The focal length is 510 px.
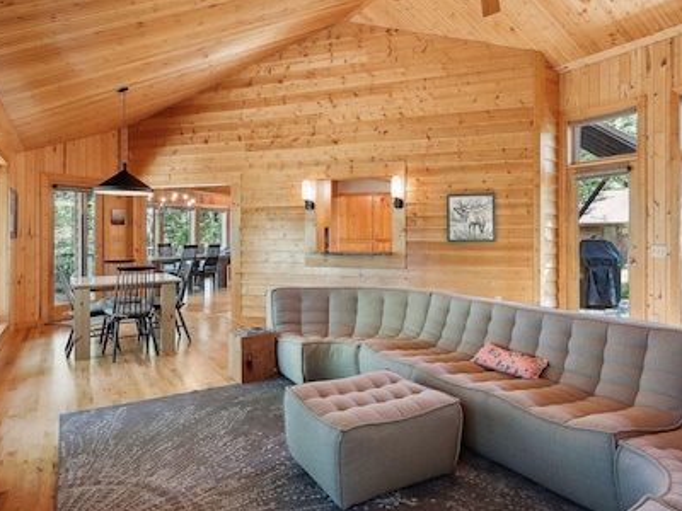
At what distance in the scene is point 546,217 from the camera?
5.54 metres

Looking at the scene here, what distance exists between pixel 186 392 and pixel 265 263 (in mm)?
3019

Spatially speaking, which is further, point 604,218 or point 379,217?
point 379,217

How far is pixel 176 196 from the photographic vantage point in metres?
12.0

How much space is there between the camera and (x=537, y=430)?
250cm

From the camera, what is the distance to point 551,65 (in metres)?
5.53

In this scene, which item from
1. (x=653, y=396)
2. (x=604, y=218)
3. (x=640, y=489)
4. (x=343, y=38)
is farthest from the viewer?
(x=343, y=38)

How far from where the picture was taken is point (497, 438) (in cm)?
276

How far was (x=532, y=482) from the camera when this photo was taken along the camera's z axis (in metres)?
2.64

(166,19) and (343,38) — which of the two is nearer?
(166,19)

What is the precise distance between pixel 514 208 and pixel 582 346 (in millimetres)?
2958

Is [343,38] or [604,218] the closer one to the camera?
[604,218]

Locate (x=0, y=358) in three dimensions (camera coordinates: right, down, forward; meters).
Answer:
(-3.28, 0.98, 5.37)

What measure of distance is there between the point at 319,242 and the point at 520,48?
3.38 meters

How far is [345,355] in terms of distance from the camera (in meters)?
4.19

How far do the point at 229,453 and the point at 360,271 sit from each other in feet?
11.8

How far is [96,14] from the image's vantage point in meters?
3.43

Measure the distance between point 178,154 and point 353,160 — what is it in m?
2.78

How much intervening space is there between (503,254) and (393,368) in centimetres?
271

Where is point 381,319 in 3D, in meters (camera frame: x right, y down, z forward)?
(0.38, 0.56, 4.60)

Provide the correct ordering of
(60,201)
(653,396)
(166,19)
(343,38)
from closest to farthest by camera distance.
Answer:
(653,396), (166,19), (343,38), (60,201)

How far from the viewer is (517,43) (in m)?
5.43

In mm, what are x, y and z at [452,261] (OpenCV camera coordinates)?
(1343, 60, 5978)
